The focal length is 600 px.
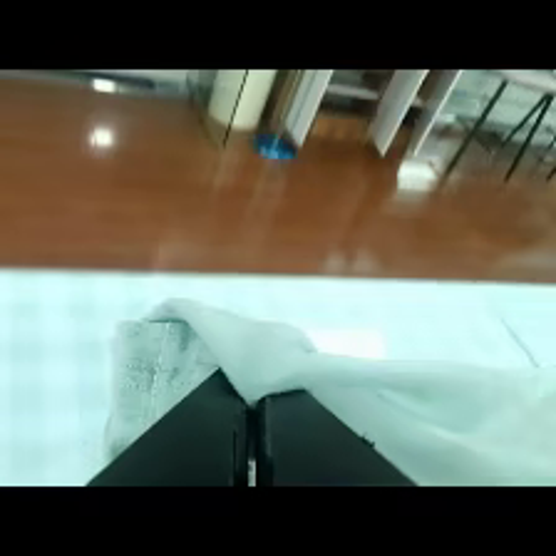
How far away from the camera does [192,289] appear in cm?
91.0

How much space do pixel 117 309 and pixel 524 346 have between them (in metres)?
0.717

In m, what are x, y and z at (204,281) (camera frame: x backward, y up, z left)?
(-0.930, 0.009, 0.084)

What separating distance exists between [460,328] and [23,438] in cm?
72.9

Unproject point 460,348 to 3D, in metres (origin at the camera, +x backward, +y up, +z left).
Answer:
(-1.007, -0.103, -0.340)

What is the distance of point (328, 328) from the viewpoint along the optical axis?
938 millimetres

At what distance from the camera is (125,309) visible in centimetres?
83.6

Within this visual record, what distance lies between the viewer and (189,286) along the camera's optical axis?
911 millimetres

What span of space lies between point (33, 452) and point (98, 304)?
0.785 feet

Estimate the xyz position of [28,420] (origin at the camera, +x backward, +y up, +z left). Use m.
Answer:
(-0.671, -0.150, 0.260)

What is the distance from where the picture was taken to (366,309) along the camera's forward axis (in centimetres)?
100.2

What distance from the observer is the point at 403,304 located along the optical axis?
1044mm

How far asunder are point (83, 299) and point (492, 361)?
2.215ft

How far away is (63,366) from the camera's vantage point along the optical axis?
73.7 cm

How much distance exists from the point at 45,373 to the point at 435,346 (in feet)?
2.018

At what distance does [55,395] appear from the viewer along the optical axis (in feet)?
2.312

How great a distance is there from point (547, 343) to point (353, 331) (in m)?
0.400

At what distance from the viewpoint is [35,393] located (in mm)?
699
